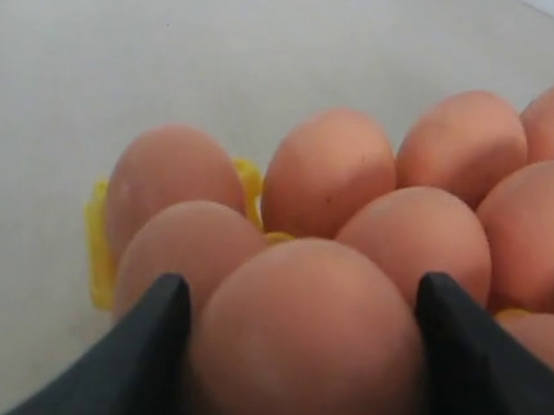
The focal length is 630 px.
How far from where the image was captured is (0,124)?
0.325 meters

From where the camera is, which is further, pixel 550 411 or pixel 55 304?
pixel 55 304

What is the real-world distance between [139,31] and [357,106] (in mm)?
176

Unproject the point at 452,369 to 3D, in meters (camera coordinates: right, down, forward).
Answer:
(0.026, 0.024, 0.097)

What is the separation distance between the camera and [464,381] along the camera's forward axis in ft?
0.298

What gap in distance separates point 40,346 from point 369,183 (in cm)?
11.6

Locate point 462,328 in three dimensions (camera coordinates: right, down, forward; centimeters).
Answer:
(2.8, 1.8, 9.6)

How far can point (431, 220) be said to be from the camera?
0.145 meters

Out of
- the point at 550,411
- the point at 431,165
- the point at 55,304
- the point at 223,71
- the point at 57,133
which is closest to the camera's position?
the point at 550,411

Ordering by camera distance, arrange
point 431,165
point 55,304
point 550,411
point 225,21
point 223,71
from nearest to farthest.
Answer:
point 550,411 → point 431,165 → point 55,304 → point 223,71 → point 225,21

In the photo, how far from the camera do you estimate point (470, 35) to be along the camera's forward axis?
1.500 ft

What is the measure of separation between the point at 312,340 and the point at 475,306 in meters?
0.031

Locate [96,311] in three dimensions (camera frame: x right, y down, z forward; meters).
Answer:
(-0.061, 0.035, 0.222)

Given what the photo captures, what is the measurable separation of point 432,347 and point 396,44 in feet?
1.195

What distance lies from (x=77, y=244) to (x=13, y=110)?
125 mm

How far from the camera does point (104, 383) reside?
0.279 ft

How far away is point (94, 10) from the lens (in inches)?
18.41

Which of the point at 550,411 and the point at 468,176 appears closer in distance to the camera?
the point at 550,411

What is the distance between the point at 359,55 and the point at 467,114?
0.229m

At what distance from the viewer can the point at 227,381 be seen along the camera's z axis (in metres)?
0.090

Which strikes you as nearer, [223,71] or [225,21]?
[223,71]

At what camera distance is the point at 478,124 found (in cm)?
19.8

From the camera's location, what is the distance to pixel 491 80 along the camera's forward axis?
39.4 centimetres
